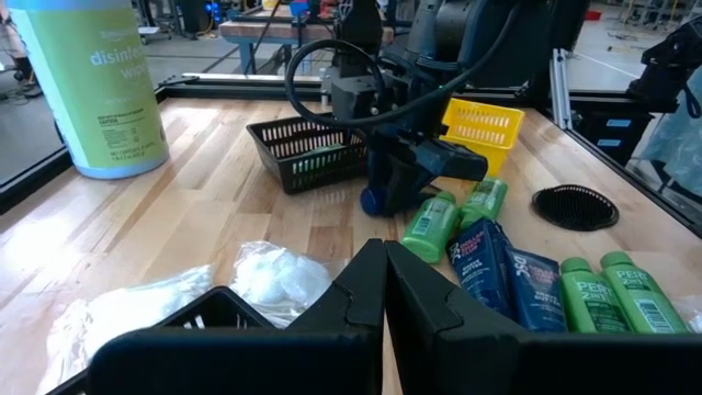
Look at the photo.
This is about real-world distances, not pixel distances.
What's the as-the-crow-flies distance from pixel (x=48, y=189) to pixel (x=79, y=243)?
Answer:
133 millimetres
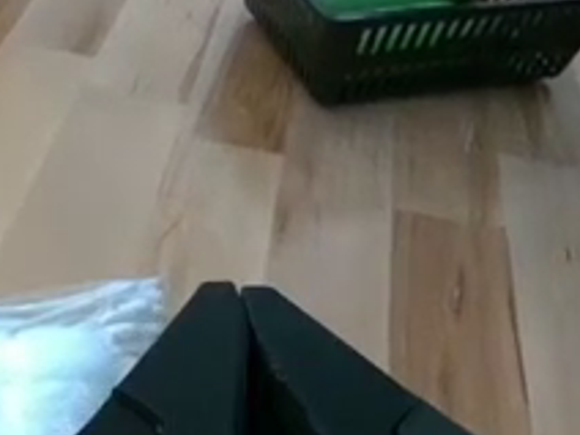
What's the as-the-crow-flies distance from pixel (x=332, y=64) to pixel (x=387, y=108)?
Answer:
43 millimetres
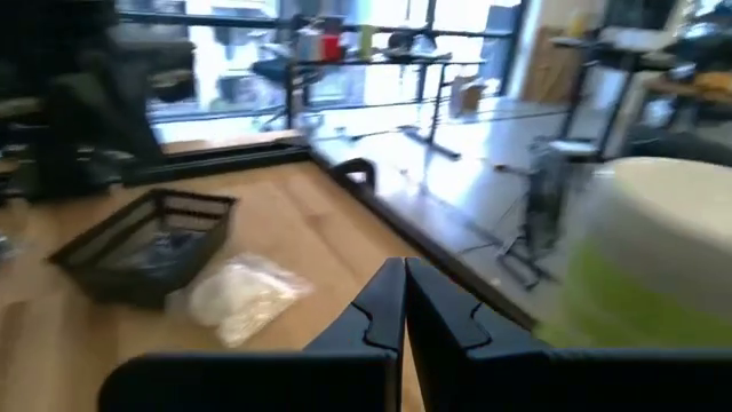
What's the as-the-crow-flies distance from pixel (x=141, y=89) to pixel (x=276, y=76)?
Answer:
2797 millimetres
